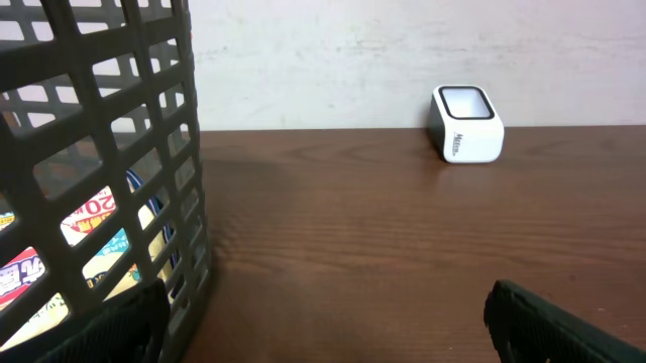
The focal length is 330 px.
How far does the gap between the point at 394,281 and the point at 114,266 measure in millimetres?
231

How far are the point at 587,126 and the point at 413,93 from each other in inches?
13.59

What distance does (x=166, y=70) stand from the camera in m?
0.165

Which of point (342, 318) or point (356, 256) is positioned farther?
point (356, 256)

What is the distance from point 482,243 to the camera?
0.346 metres

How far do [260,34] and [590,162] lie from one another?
0.542 metres

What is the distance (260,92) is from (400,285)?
403 mm

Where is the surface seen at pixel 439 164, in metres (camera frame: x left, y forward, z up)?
(-0.170, 0.486, 0.026)

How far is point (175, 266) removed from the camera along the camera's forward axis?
0.206 m

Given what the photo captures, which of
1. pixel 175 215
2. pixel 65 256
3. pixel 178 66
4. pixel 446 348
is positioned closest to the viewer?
pixel 65 256

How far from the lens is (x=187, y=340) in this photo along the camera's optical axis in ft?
0.838

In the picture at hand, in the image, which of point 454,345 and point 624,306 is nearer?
point 454,345

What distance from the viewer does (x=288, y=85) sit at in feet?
1.825

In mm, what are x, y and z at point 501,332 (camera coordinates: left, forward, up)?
(-47, 87, -40)

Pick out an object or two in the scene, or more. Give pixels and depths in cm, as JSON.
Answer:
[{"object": "basket wall", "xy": [86, 217], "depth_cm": 24.3}]

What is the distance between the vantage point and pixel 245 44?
0.522m

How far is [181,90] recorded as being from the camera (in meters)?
0.189

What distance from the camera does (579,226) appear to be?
36.6 cm
